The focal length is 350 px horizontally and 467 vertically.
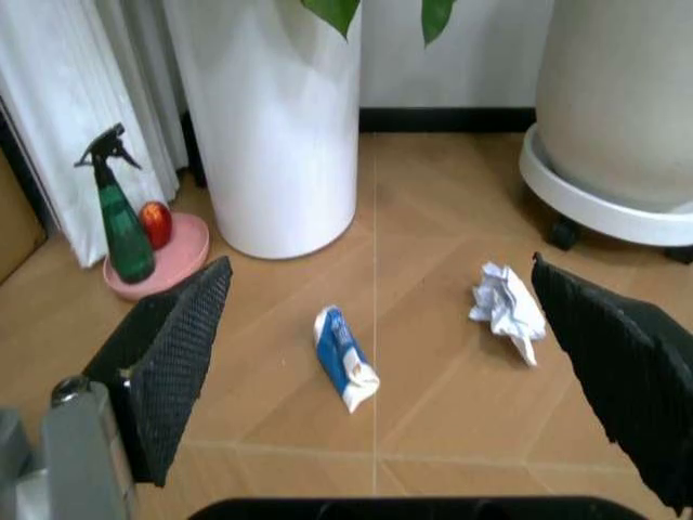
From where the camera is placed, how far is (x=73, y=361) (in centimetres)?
60.5

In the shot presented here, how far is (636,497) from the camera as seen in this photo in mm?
432
